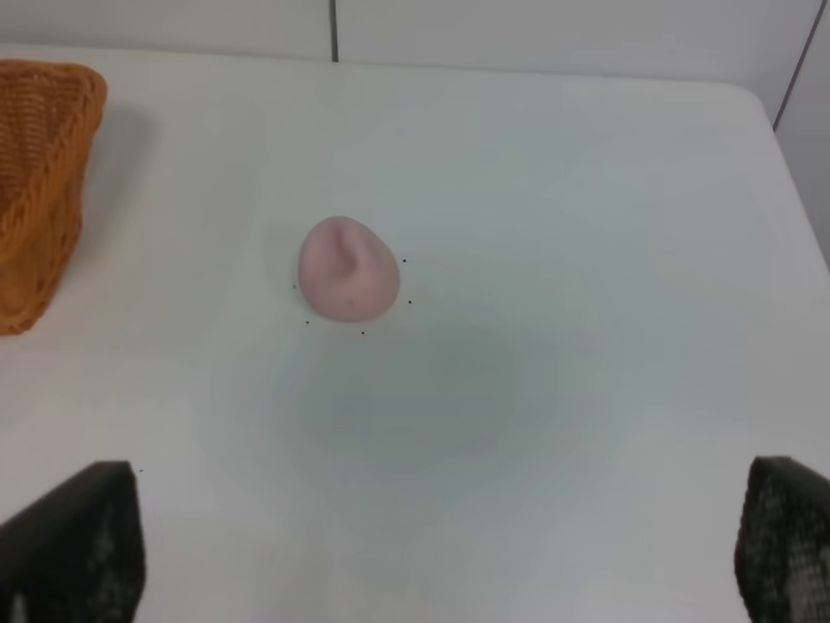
- depth of the peach: 19.0 inches.
- the peach offset left or right: 1.3 inches left.
